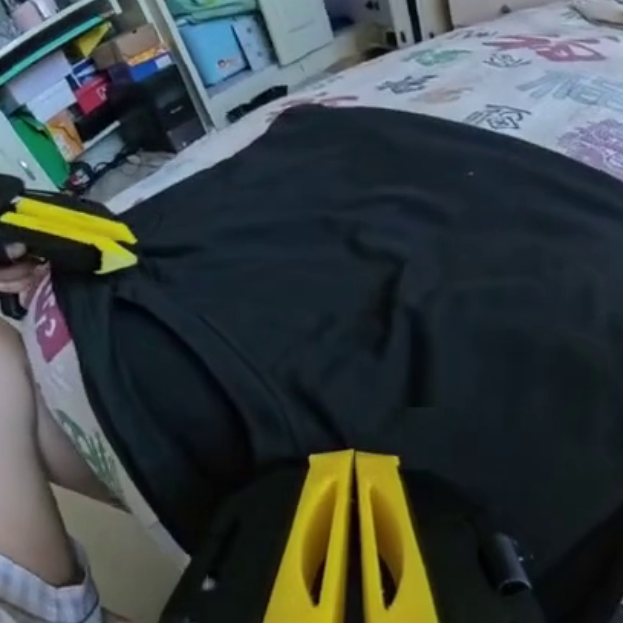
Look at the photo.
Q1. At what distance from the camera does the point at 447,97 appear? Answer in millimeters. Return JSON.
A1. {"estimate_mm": 462}

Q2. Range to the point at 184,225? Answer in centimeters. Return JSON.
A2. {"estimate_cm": 36.1}

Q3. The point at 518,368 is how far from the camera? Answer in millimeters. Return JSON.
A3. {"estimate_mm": 191}

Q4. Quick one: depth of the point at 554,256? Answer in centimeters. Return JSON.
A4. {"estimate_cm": 23.5}

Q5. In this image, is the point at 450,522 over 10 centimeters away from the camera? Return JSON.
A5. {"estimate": false}

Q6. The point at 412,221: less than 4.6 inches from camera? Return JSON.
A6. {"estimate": false}

